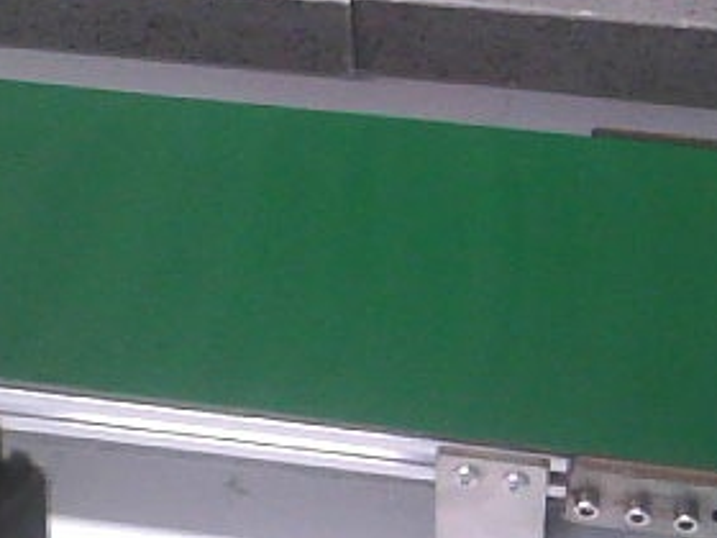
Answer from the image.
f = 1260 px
Say how far the spot at pixel (85, 203) is from the spot at pixel (559, 265). (Unit: inches)

6.7 in

Is distance camera to the spot at pixel (636, 52) smaller than 10 in?

No

Range to the spot at pixel (505, 47), in inches?

20.2 in

